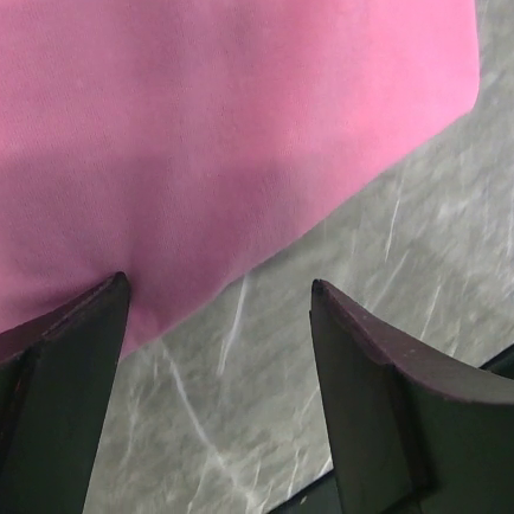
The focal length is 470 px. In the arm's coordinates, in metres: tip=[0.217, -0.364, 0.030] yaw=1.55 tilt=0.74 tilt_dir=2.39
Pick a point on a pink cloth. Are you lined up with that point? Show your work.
Pink cloth: at (82, 114)
Spot straight below the gripper: (192, 268)
Offset right in the image ≈ -0.033 m
Offset up in the image ≈ 0.054 m
Image right, in the arm's axes = (cos(yaw), sin(yaw)) = (cos(1.55), sin(1.55)) = (0.021, 1.000)
Image up, in the arm's axes = (-sin(yaw), cos(yaw)) = (-1.000, 0.021)
Move = offset right × image right + offset up × image up = -0.033 × (0.021, 1.000) + 0.054 × (-1.000, 0.021) = (-0.055, -0.032) m
Goal = tip + move = (0.217, -0.364) + (-0.055, -0.032) = (0.162, -0.396) m
Length of the move = √((-0.055)² + (-0.032)²) = 0.064 m
Lined up (within 0.02 m)? 0.064 ≥ 0.02, so no
